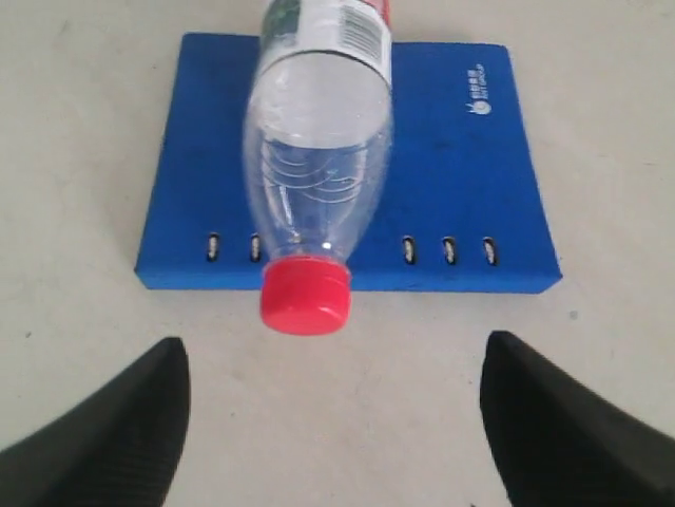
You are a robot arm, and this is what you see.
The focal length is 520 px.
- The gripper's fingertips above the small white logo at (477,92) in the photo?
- No.
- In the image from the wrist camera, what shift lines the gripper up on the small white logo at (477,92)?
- Move 7.8 cm to the right and 4.5 cm up to align with the small white logo at (477,92).
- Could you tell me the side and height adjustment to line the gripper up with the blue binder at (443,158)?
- It needs 5.5 cm to the right and 1.6 cm up.
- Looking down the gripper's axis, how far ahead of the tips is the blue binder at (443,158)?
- 15.8 cm or so.
